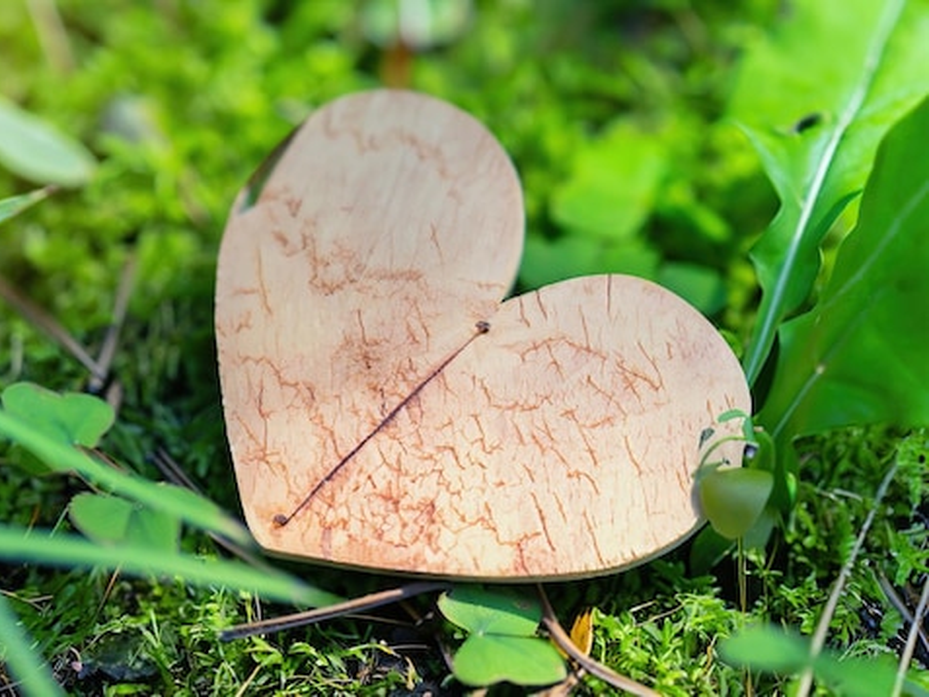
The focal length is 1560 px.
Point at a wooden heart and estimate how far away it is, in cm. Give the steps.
Location: (446, 365)
Edge pixels: (232, 209), (680, 540)
Apparent size = sqrt((680 - 232)^2 + (540 - 209)^2) = 557 px
True size ≈ 6.5 cm
Distance from the camera = focal length * true size / apparent size = 1560 * 6.5 / 557 = 18.2 cm
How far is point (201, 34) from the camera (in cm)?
27.7
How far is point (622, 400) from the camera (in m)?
0.178
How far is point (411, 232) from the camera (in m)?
0.194
